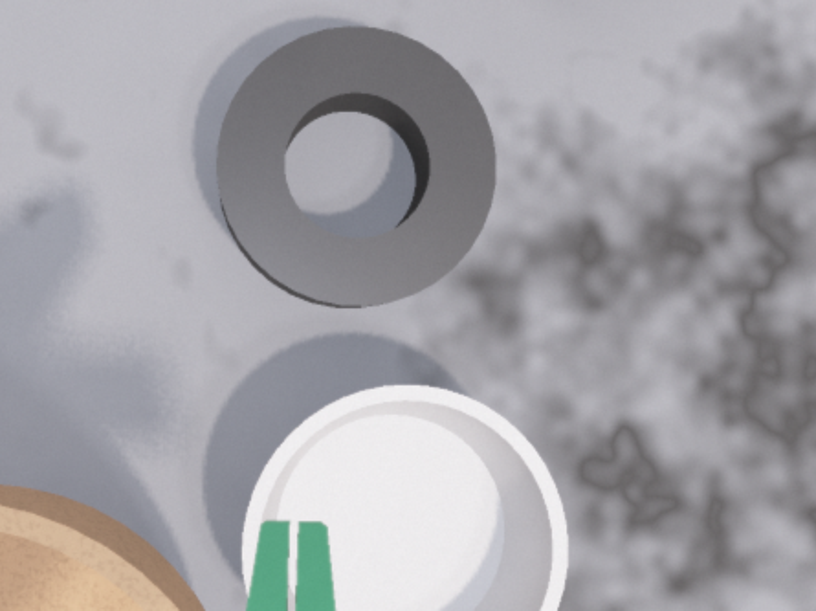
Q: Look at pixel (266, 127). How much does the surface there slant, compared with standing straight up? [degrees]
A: 90
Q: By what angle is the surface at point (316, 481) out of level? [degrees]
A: 0
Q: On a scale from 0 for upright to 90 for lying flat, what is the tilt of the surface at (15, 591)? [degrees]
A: 90
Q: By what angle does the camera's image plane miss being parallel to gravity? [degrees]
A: 80
